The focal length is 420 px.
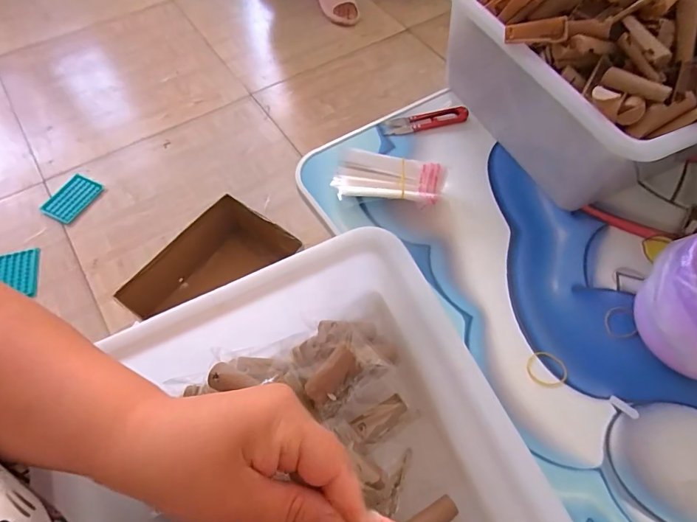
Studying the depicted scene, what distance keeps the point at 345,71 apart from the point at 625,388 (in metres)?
1.286

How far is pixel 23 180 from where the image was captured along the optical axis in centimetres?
109.4

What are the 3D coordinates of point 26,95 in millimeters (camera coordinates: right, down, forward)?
(-1035, -532, 1351)

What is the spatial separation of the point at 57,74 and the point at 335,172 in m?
1.367

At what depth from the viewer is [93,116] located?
1.261 metres

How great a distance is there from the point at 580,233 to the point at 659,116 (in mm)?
122

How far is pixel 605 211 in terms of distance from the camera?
436 mm

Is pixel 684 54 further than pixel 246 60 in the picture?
No

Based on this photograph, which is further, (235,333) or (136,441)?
(235,333)

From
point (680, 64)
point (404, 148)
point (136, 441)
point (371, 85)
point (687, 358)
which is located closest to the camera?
point (136, 441)

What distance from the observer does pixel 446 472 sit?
34.4cm

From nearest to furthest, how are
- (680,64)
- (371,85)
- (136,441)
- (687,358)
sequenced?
(136,441), (687,358), (680,64), (371,85)

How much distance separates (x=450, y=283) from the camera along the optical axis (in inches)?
15.49

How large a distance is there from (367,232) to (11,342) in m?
0.232

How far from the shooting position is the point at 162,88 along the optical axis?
4.318 ft

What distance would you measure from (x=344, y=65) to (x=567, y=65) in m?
1.156

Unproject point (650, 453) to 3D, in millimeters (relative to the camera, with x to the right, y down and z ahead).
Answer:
(232, 148, 323)

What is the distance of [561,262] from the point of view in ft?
1.327

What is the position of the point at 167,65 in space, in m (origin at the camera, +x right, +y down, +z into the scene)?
(-0.579, -0.629, 1.350)

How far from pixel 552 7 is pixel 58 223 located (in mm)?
1118

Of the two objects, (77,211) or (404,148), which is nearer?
(404,148)

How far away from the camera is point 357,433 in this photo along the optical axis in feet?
1.130

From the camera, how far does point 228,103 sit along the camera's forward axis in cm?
127.0
